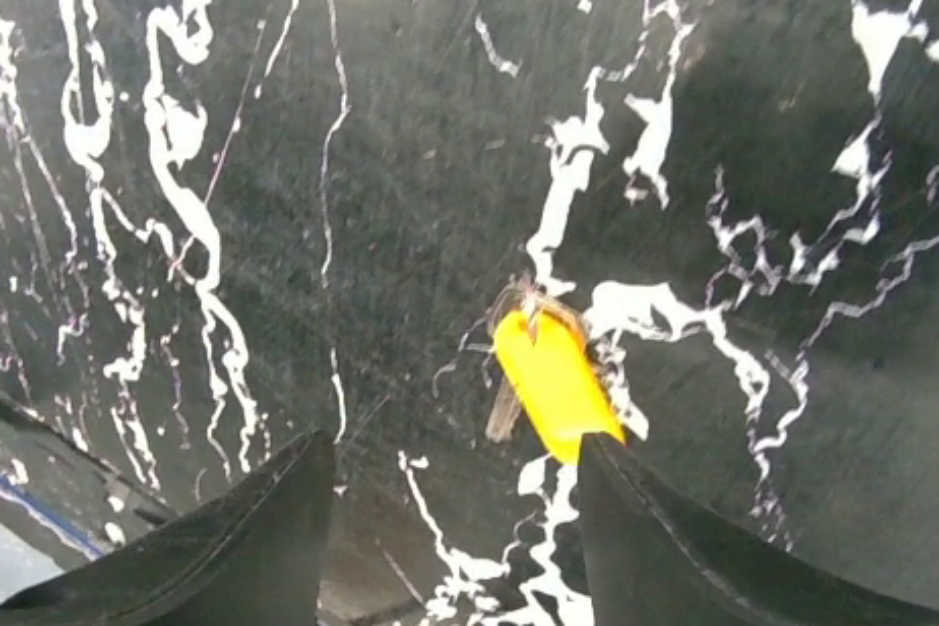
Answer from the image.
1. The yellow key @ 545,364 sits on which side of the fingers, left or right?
Right
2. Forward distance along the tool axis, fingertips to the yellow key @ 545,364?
Roughly 3.9 centimetres
